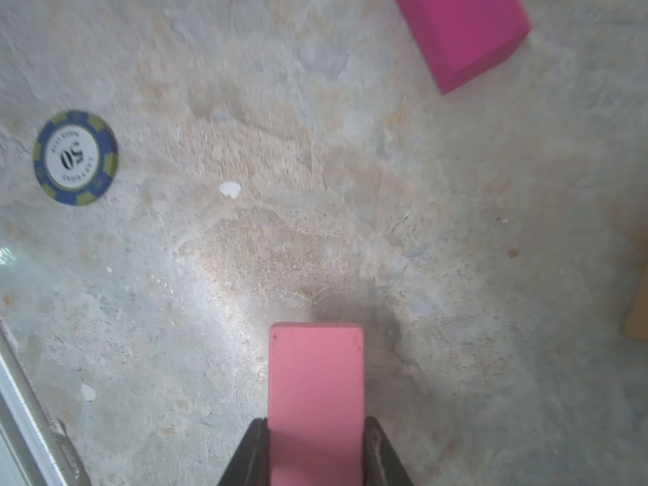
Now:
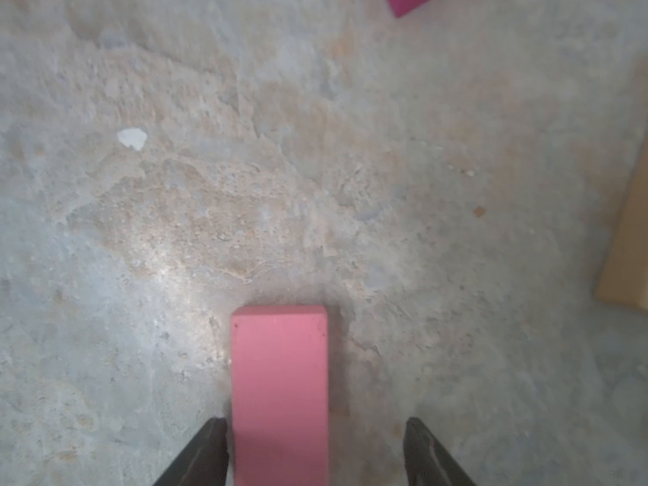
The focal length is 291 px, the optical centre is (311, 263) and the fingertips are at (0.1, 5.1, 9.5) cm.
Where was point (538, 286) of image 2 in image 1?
[567, 320]
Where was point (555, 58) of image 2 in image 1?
[584, 124]
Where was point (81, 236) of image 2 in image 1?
[188, 262]
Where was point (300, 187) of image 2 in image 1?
[358, 229]
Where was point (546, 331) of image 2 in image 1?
[575, 360]
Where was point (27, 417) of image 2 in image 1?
[140, 399]
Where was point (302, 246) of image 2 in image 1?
[358, 276]
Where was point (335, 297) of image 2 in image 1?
[384, 319]
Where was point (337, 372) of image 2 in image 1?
[384, 383]
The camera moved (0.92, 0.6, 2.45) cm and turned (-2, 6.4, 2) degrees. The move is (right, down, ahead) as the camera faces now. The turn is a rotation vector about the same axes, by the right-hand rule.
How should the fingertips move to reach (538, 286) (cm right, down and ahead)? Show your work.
Same point in image 1: (567, 320)
Lens distortion: small
Without the rotation = (567, 320) rotated by (2, -6.4, -2) degrees = (515, 298)
Shift in x = 515 - 538 = -23 px
Pixels from centre = 515 - 311 = 204 px
Depth = (focal length · move right - pixels from centre · move ahead) / shift = (291 · 0.92 - 204 · 2.45) / (-23) = (267.72 - 499.8) / (-23) = -232.08 / (-23) = 10.1 cm
Right of the camera = (x - centre x) · depth / focal length = (538 - 311) · 10.1 / 291 = 7.9 cm
Down from the camera = (y - centre y) · depth / focal length = (286 - 263) · 10.1 / 291 = 0.8 cm
Offset = (right, down, depth) - fingertips = (7.9, 0.8, 10.1) - (0.1, 5.1, 9.5) = (7.8, -4.3, 0.6) cm
Would the fingertips close on that exact spot? no
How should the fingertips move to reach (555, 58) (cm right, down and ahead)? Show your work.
Same point in image 1: (584, 124)
Lens distortion: small
Without the rotation = (584, 124) rotated by (2, -6.4, -2) degrees = (528, 116)
Shift in y = 116 - 58 = 58 px
Pixels from centre = 116 - 263 = -147 px
Depth = (focal length · move down - pixels from centre · move ahead) / shift = (291 · 0.6 - (-147) · 2.45) / 58 = (174.6 - (-360.15)) / 58 = 534.75 / 58 = 9.2 cm
Right of the camera ≈ 7.7 cm
Down from the camera ≈ -6.1 cm
Offset = (right, down, depth) - fingertips = (7.7, -6.1, 9.2) - (0.1, 5.1, 9.5) = (7.6, -11.2, -0.3) cm
Would the fingertips close on that exact spot? no
